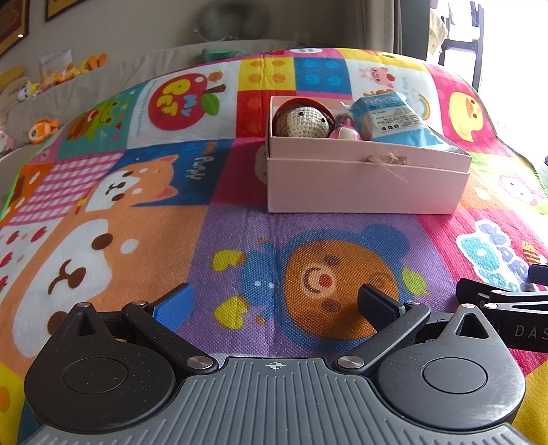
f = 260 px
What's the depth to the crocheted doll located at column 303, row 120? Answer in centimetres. About 26.5 centimetres
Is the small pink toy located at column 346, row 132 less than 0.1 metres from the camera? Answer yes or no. No
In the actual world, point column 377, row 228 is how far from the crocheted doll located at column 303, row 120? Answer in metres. About 0.142 metres
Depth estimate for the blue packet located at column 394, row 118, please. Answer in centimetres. About 21.2 centimetres
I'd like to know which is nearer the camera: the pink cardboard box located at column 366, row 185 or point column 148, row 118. The pink cardboard box located at column 366, row 185
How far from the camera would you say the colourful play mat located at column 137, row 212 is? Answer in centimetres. About 23.1 centimetres
